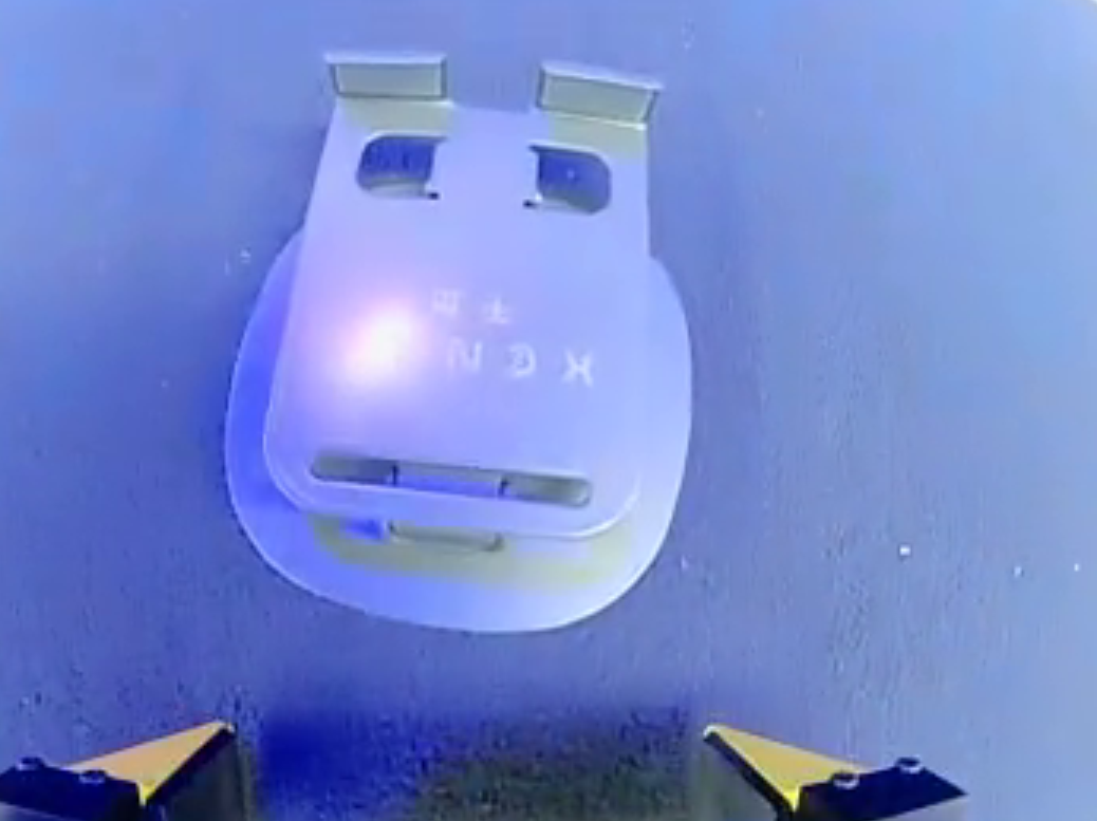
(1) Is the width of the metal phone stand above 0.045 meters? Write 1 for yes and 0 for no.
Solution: 1
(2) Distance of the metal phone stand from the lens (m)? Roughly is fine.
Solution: 0.10
